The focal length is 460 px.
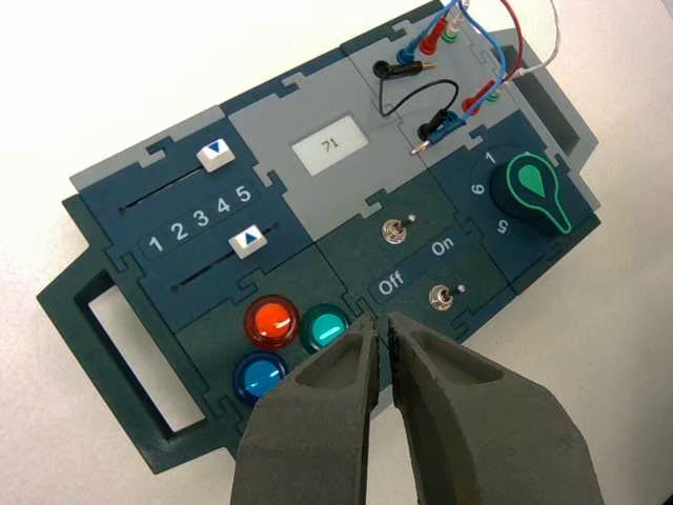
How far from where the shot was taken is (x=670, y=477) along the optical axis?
1.345ft

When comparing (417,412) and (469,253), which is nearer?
(417,412)

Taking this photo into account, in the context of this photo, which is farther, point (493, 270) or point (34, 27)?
point (34, 27)

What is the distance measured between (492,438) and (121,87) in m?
0.399

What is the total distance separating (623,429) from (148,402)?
40.9 centimetres

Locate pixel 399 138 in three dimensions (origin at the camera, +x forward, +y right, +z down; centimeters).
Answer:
(32.4, 4.5, -8.1)

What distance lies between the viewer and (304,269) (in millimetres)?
288

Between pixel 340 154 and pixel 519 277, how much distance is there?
15.4 cm

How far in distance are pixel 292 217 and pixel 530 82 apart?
23.4 centimetres

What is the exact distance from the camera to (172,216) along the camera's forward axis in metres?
0.277

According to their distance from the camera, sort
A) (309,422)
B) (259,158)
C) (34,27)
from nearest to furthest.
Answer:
(309,422) → (259,158) → (34,27)

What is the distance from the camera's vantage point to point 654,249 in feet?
1.515

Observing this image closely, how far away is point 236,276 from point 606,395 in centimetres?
36.1

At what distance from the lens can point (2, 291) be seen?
12.83 inches

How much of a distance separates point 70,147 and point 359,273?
246 millimetres

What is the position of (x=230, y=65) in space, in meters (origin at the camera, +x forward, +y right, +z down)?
(0.400, -0.092, -0.163)

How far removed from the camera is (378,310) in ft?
0.960

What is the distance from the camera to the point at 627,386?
421 mm

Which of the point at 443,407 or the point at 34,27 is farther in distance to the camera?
the point at 34,27

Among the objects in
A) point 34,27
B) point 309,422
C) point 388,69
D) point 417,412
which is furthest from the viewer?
point 34,27

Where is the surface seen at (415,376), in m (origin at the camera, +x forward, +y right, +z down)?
(0.103, 0.018, 0.028)

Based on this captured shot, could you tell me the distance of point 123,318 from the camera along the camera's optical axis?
1.099 ft

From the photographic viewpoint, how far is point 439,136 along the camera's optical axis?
1.030ft
